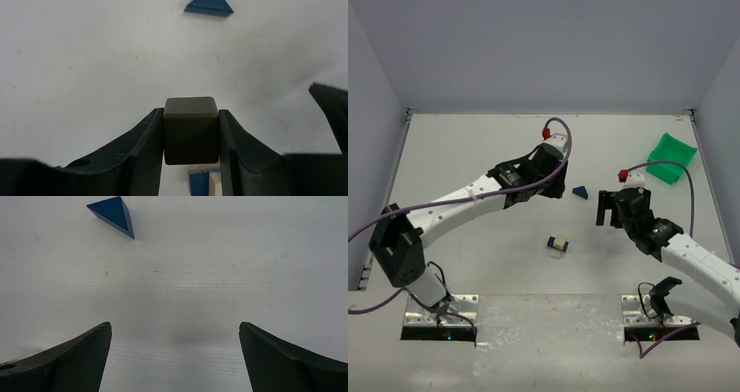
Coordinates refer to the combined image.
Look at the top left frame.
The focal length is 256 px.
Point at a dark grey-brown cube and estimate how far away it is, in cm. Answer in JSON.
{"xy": [191, 130], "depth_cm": 13.2}
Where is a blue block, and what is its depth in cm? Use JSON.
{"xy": [200, 183], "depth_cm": 30.9}
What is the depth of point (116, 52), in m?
0.31
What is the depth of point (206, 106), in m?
0.14
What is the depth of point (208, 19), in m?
0.33
